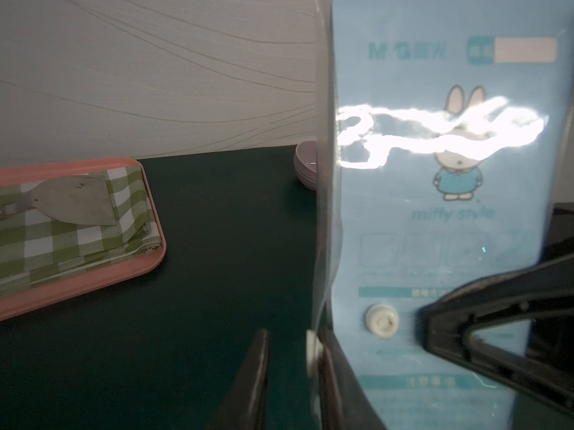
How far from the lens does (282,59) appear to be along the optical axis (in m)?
0.464

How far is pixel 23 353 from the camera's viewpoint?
23.8 centimetres

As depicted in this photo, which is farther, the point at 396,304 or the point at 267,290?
the point at 267,290

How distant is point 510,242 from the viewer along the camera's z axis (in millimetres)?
83

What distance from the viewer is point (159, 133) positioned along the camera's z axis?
17.18 inches

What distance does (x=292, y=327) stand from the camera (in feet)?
1.028

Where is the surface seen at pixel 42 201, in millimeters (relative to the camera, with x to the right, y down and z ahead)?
(-302, -16, 305)

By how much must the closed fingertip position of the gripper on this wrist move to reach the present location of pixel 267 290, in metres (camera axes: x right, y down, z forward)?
(-0.029, 0.049, 0.240)

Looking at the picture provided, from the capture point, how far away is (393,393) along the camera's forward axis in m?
0.096

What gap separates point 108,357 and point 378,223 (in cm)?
30.0

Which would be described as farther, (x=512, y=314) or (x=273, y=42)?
(x=273, y=42)

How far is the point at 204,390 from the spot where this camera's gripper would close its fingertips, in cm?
21.5

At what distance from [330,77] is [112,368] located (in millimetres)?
312

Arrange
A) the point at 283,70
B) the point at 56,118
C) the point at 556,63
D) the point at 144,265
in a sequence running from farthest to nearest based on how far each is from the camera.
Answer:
1. the point at 283,70
2. the point at 56,118
3. the point at 144,265
4. the point at 556,63

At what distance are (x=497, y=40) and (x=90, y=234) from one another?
41.1cm

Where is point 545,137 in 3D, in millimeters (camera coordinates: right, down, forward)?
(87, -24, 78)

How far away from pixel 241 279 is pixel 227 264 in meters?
0.029

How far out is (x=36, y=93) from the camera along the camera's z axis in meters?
0.325

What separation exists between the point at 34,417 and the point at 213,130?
0.426 m

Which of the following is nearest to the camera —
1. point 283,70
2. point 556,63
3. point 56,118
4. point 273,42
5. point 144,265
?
point 556,63

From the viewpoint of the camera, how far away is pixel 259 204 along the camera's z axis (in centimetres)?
43.9

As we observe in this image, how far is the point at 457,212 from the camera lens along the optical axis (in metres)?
0.082

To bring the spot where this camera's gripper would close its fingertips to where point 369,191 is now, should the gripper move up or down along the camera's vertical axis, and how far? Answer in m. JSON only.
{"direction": "up", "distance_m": 0.055}

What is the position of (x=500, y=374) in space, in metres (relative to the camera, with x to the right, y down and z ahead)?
(0.073, 0.051, 0.082)

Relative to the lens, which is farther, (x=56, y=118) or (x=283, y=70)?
(x=283, y=70)

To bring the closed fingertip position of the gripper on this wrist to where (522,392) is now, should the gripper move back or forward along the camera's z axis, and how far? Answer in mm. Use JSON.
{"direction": "back", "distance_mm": 20}

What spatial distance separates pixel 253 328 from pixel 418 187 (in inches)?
10.80
